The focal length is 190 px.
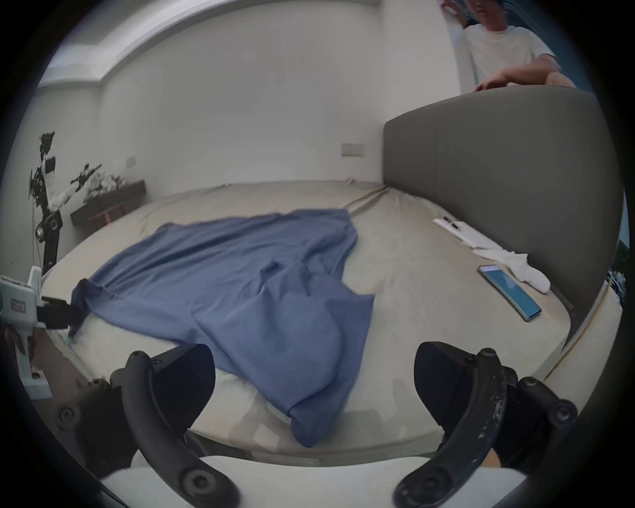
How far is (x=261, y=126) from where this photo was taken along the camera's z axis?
45.87 inches

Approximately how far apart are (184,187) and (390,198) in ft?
5.457

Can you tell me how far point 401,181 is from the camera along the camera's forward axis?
40.69 inches

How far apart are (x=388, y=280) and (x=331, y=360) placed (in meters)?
0.175

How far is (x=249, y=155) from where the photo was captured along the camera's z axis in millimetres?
1273

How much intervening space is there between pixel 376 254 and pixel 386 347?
0.686 ft

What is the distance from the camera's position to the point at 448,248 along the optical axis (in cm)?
37.7

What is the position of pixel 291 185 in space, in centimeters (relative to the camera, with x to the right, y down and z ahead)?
(-17.0, -45.6, 117.6)

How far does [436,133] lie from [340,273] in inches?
30.71

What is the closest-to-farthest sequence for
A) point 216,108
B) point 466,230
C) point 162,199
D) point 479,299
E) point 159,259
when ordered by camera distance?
1. point 479,299
2. point 159,259
3. point 466,230
4. point 216,108
5. point 162,199

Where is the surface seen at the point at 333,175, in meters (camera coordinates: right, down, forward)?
(0.124, -0.621, 1.381)

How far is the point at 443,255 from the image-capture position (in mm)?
352

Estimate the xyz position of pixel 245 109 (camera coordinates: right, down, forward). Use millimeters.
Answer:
(-550, -1106, 1085)

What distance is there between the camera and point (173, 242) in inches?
16.10

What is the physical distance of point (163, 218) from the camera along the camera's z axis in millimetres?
661

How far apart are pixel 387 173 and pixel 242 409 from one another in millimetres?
1453

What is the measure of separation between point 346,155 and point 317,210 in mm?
1034

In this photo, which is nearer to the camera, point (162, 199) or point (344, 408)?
point (344, 408)

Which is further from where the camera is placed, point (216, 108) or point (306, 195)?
point (216, 108)

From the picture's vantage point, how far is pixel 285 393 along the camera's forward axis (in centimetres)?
12.5

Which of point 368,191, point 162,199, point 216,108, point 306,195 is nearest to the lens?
point 306,195

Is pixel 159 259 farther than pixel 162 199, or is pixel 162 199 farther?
pixel 162 199

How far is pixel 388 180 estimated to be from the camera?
124.1 centimetres
